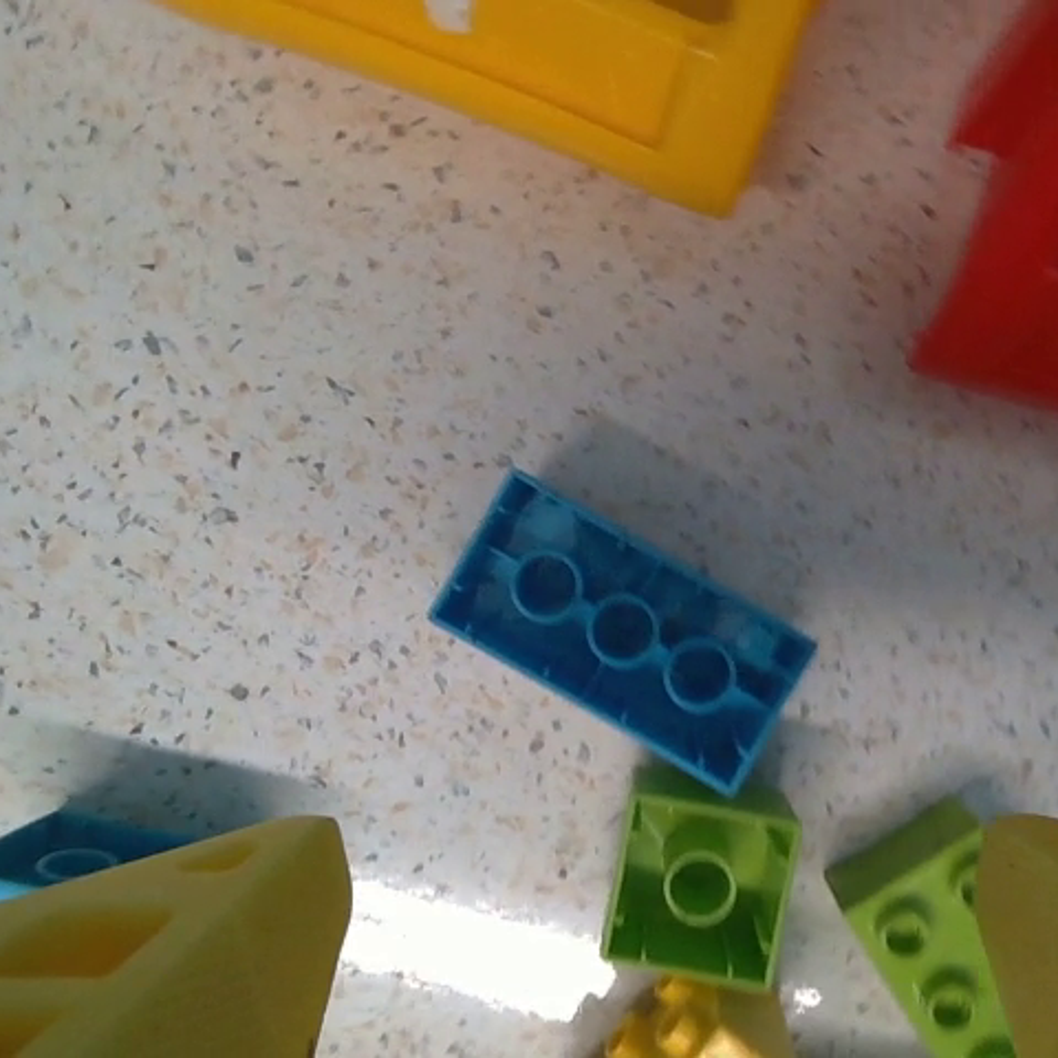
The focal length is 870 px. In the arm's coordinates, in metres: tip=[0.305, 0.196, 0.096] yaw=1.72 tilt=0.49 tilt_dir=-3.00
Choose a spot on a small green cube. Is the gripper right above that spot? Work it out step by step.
Small green cube: at (699, 891)
Spot straight below the gripper: (657, 741)
Offset right in the picture ≈ 0.008 m
Offset up in the picture ≈ -0.030 m
Picture right, in the arm's axes = (cos(yaw), sin(yaw)) = (cos(1.72), sin(1.72)) = (-0.149, 0.989)
Picture up, in the arm's axes = (-sin(yaw), cos(yaw)) = (-0.989, -0.149)
Move = offset right · picture right + offset up · picture up = 0.008 · (-0.149, 0.989) + (-0.030) · (-0.989, -0.149) = (0.028, 0.012) m
Target = tip + move = (0.305, 0.196) + (0.028, 0.012) = (0.333, 0.208) m
Length of the move = √(0.028² + 0.012²) = 0.030 m
Lined up (within 0.02 m)? 0.030 ≥ 0.02, so no
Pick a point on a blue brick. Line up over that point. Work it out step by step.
Blue brick: at (622, 655)
Spot straight below the gripper: (657, 741)
Offset right in the picture ≈ -0.006 m
Offset up in the picture ≈ 0.014 m
Picture right, in the arm's axes = (cos(yaw), sin(yaw)) = (cos(1.72), sin(1.72)) = (-0.149, 0.989)
Picture up, in the arm's axes = (-sin(yaw), cos(yaw)) = (-0.989, -0.149)
Move = offset right · picture right + offset up · picture up = -0.006 · (-0.149, 0.989) + 0.014 · (-0.989, -0.149) = (-0.013, -0.008) m
Target = tip + move = (0.305, 0.196) + (-0.013, -0.008) = (0.292, 0.188) m
Length of the move = √((-0.013)² + (-0.008)²) = 0.015 m
Lined up before moving (within 0.02 m)? 0.015 < 0.02, so yes
